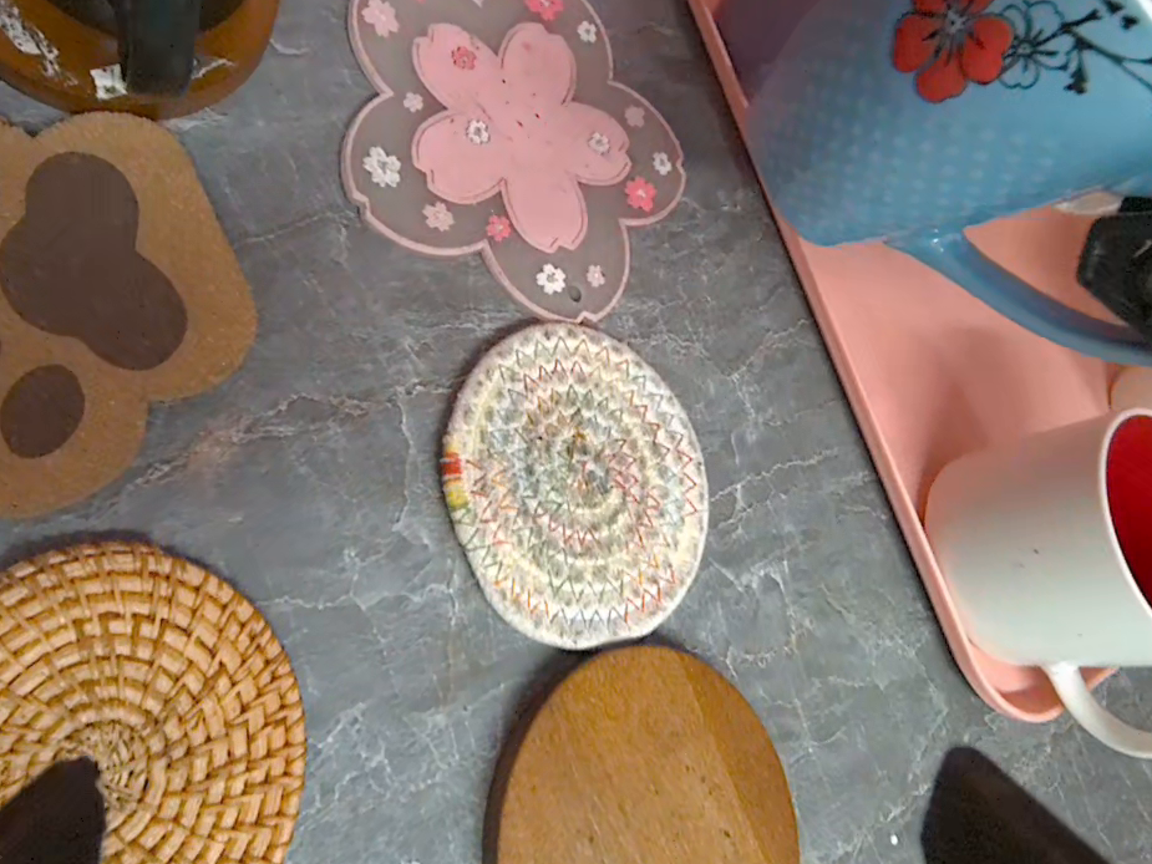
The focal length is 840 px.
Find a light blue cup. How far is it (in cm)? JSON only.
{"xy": [1075, 19], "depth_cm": 15.1}
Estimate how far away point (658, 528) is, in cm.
30.2
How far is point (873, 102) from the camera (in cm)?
19.2
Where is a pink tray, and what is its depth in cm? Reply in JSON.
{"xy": [959, 381], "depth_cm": 40.3}
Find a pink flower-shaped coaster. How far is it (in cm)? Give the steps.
Location: (502, 153)
Endpoints: (353, 46), (670, 209)
Span in pixels = sqrt((670 - 353)^2 + (209 - 46)^2) = 356 px
Real span ≈ 14.4 cm
Depth = focal length * real span / span in pixels = 840 * 14.4 / 356 = 34.0 cm
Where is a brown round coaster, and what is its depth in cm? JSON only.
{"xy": [643, 853], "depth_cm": 25.7}
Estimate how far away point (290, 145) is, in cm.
29.9
